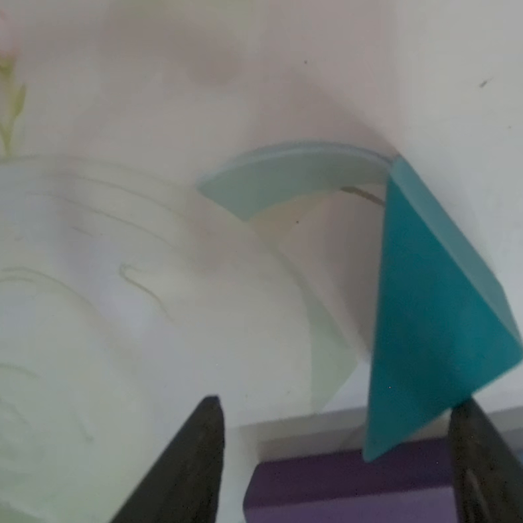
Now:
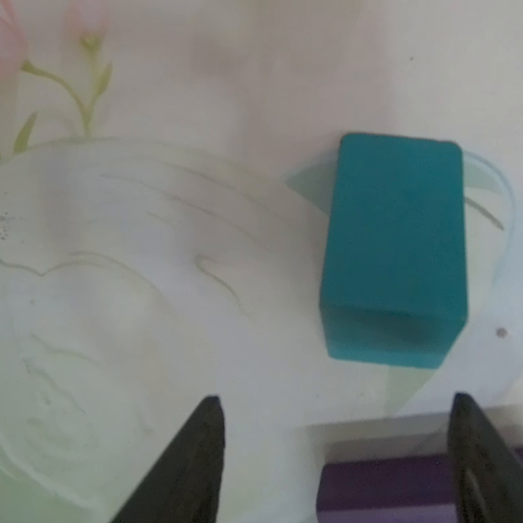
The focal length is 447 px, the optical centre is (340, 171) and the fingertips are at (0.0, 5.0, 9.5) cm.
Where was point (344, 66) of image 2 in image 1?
[243, 73]
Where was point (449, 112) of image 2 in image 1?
[345, 112]
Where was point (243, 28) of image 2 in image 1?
[145, 43]
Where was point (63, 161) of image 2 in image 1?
out of view
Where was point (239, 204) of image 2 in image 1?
[157, 214]
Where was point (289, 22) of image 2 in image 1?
[188, 34]
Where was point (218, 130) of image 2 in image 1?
[130, 142]
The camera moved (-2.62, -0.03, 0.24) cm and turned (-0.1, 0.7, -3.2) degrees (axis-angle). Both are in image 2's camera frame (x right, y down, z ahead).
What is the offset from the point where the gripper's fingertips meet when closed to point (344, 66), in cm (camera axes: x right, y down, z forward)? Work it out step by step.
Match in image 1: (243, 73)
Lens distortion: small
With the camera's turn undone = (243, 73) rotated by (0.1, -0.7, 3.2) degrees = (243, 66)
Parallax in x = 243 − 344 = -101 px
Pixels from centre = 243 − 340 = -97 px
Depth = (focal length × move right − pixels from centre × move ahead) ÷ parallax = (447 × (-2.62) − (-97) × 0.24) ÷ (-101) = (-1171.14 − (-23.28)) ÷ (-101) = -1147.86 ÷ (-101) = 11.4 cm
Right of the camera ≈ 0.1 cm
Down from the camera ≈ -2.5 cm
From the fingertips = (right, down, depth) − fingertips = (0.1, -2.5, 11.4) − (0.0, 5.0, 9.5) = (0.1, -7.5, 1.9) cm
Is that point where the fingertips would close? no
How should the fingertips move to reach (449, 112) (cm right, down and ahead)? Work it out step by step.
Match in image 1: (345, 112)
Lens distortion: small
With the camera's turn undone = (345, 112) rotated by (0.1, -0.7, 3.2) degrees = (343, 111)
Parallax in x = 343 − 449 = -106 px
Pixels from centre = 343 − 340 = 3 px
Depth = (focal length × move right − pixels from centre × move ahead) ÷ parallax = (447 × (-2.62) − 3 × 0.24) ÷ (-106) = (-1171.14 − 0.72) ÷ (-106) = -1171.86 ÷ (-106) = 11.1 cm
Right of the camera = (x − centre x) × depth ÷ focal length = (449 − 340) × 11.1 ÷ 447 = 2.7 cm
Down from the camera = (y − centre y) × depth ÷ focal length = (112 − 171) × 11.1 ÷ 447 = -1.5 cm
From the fingertips = (right, down, depth) − fingertips = (2.7, -1.5, 11.1) − (0.0, 5.0, 9.5) = (2.7, -6.5, 1.6) cm
Is that point where the fingertips would close? no
